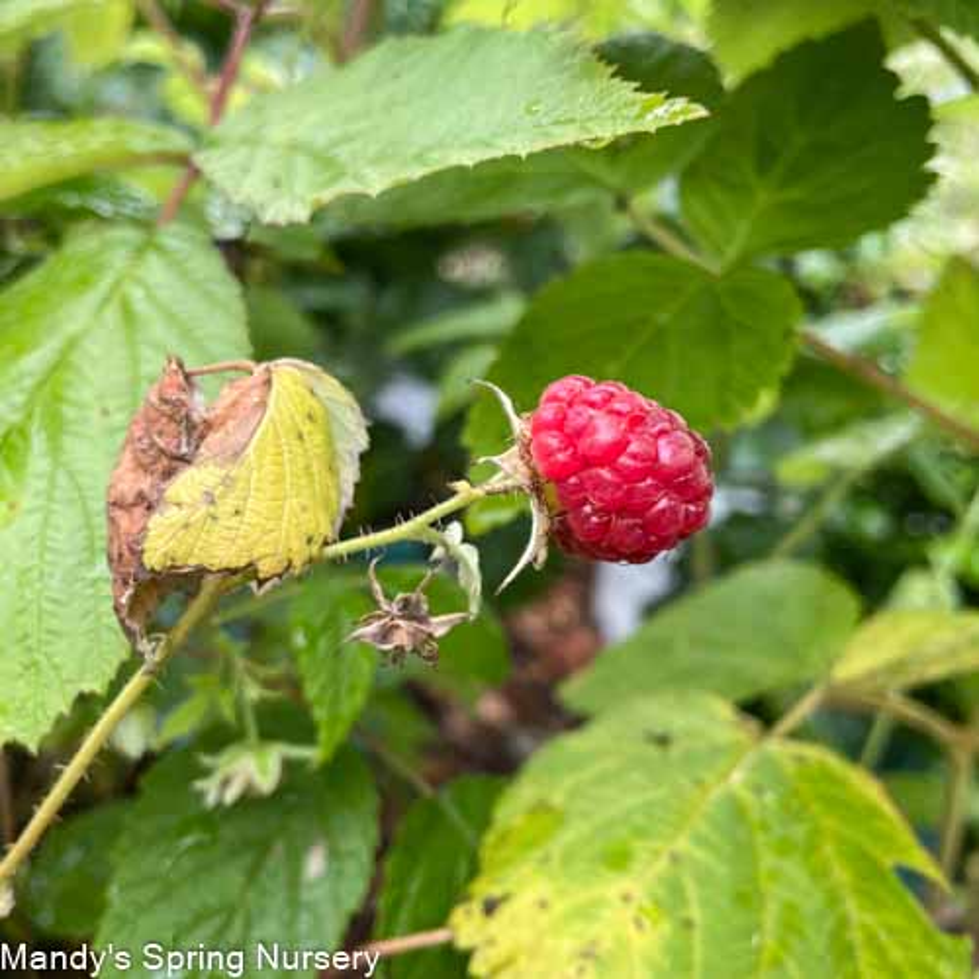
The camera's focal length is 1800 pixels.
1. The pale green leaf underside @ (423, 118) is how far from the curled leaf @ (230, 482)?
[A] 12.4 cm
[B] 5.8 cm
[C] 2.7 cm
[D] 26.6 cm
B
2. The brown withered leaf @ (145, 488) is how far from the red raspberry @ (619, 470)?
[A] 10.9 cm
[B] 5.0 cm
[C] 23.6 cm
B
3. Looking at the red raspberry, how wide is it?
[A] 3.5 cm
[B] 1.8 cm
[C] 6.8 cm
B
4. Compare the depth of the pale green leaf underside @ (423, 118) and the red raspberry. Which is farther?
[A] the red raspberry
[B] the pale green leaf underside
B
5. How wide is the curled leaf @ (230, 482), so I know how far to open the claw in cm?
2.5 cm
